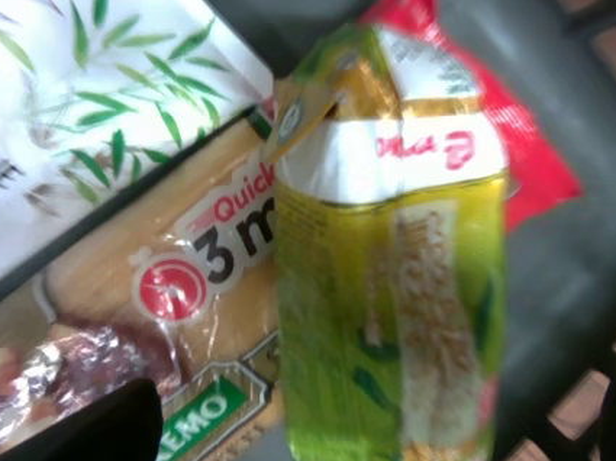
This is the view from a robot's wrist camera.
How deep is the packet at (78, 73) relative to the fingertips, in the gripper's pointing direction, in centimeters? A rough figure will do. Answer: 5 centimeters in the pointing direction.
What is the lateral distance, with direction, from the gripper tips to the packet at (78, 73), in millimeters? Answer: Around 74 millimeters left.
